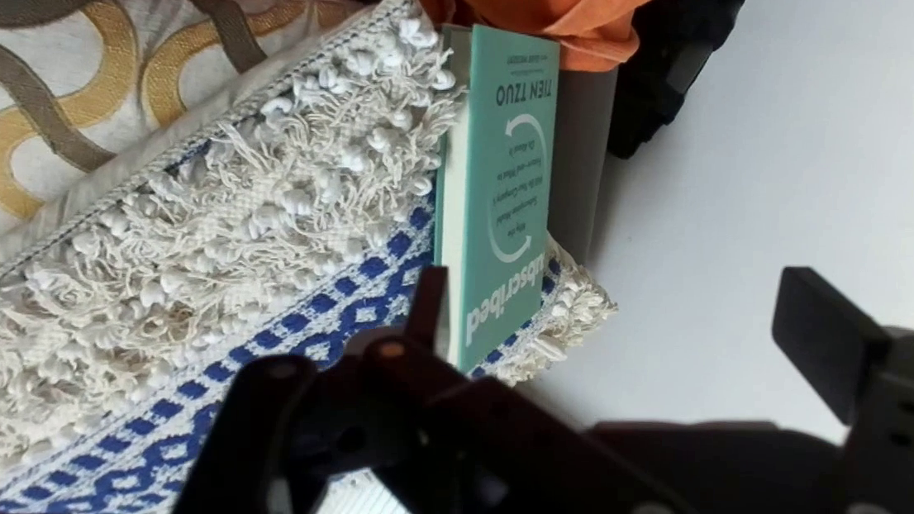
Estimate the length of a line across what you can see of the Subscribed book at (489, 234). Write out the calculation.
Actual size: about 23.8 cm
Edge pixels: (482, 361), (502, 30)
Apparent size = sqrt((502 - 482)^2 + (361 - 30)^2) = 332 px
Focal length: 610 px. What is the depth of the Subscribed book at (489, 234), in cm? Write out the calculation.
Distance from the camera = focal length * actual size / apparent size = 610 * 23.8 / 332 = 43.7 cm
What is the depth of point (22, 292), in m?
0.33
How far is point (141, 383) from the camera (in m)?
0.37
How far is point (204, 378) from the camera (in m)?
0.41
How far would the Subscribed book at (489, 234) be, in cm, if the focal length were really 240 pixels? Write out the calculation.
Distance from the camera = focal length * actual size / apparent size = 240 * 23.8 / 332 = 17.2 cm
